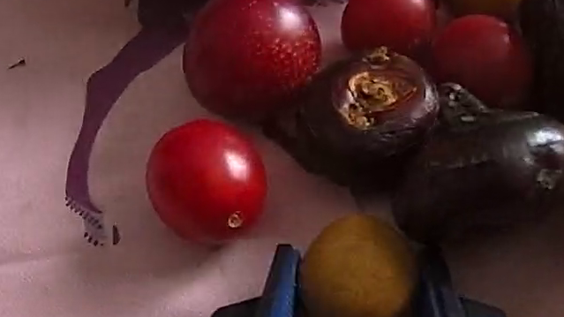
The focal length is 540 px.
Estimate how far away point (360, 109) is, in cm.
13.8
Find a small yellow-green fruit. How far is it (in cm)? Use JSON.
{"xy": [359, 278], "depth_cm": 10.8}
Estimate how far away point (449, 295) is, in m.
0.098
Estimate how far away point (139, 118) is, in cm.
16.5
